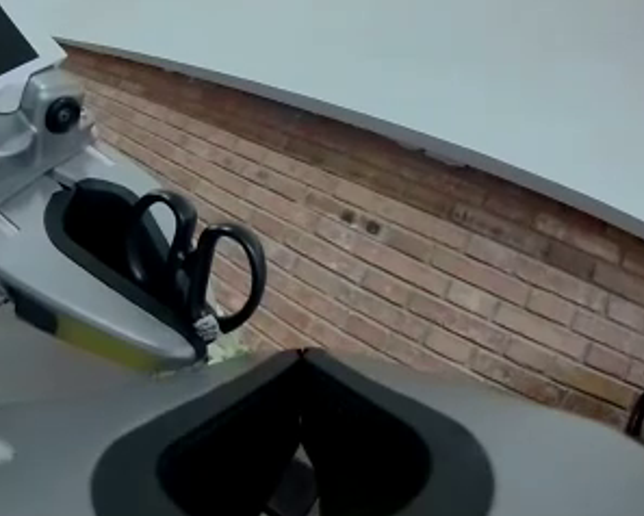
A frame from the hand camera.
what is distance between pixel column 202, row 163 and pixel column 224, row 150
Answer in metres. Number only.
0.092
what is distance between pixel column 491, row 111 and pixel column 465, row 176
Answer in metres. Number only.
0.182
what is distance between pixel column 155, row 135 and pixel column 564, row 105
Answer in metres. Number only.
1.320
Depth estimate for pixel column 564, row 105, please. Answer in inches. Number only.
23.6
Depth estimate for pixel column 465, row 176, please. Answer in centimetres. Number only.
78.6
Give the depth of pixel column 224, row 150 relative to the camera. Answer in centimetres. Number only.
100.8
